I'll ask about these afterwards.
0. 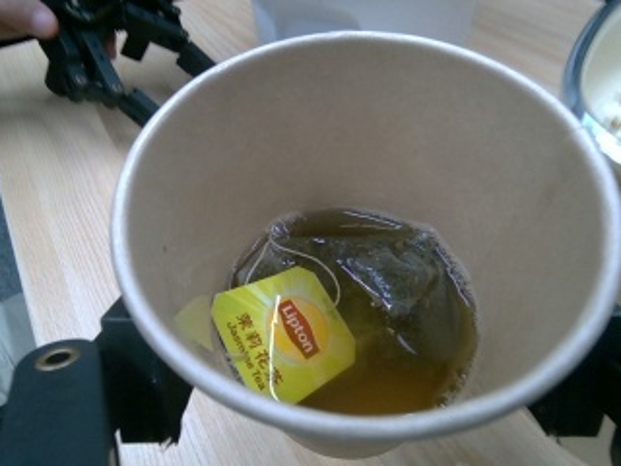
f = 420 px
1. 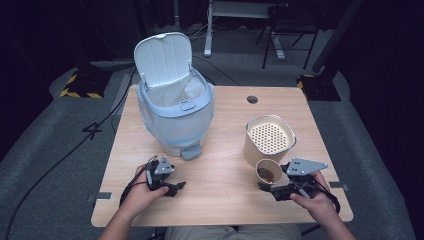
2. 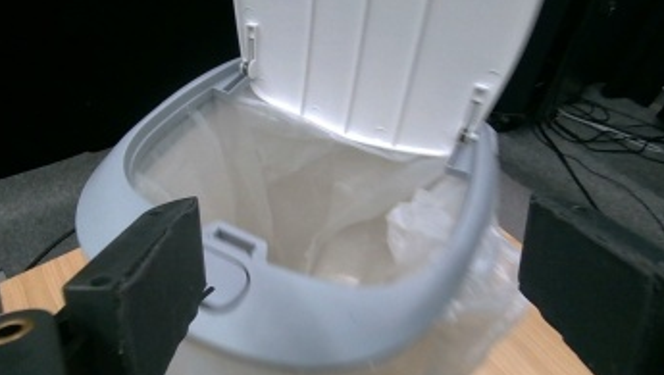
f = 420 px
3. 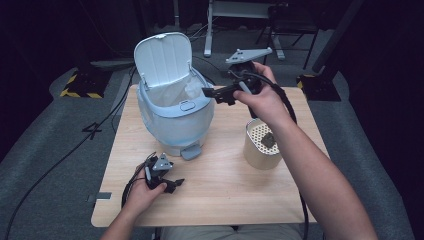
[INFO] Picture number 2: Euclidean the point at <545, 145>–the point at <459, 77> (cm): 169
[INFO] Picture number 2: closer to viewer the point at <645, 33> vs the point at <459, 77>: point at <459, 77>
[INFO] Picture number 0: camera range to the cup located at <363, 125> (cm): 10
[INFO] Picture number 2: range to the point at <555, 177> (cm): 157
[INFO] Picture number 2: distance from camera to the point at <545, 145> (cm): 171
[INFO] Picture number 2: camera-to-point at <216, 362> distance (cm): 16
